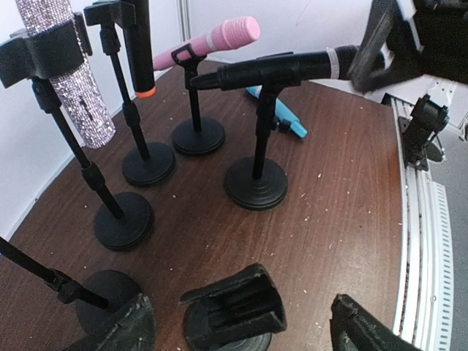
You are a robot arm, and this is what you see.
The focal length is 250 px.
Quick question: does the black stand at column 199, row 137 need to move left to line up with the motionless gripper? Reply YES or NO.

NO.

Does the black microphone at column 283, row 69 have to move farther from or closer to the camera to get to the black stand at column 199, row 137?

Farther.

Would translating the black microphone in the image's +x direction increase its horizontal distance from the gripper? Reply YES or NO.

YES.

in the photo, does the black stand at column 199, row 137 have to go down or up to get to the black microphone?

Up.

